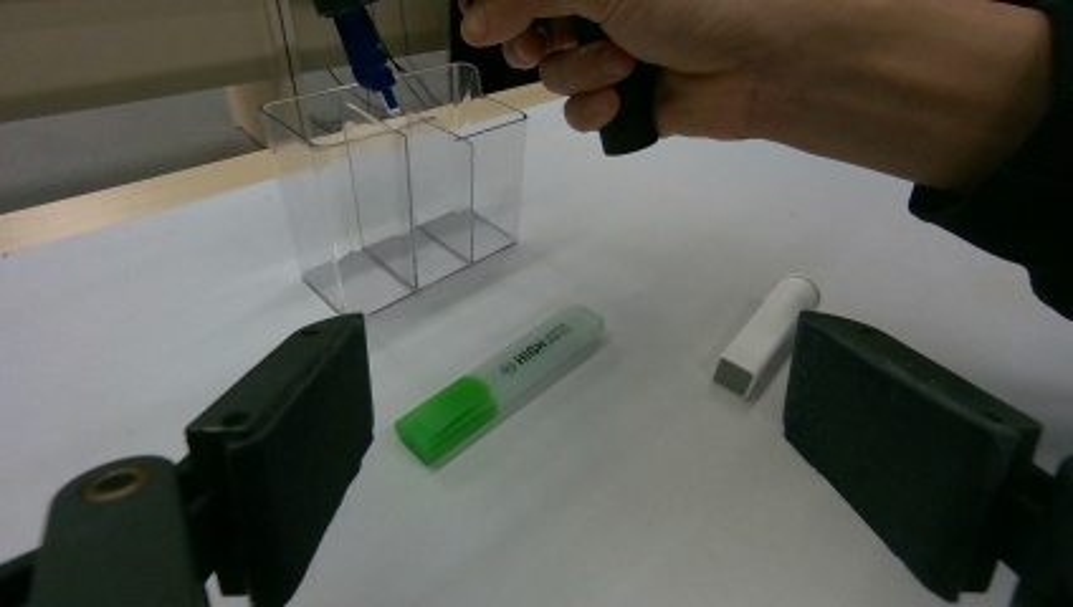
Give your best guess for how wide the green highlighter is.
About 2.6 cm

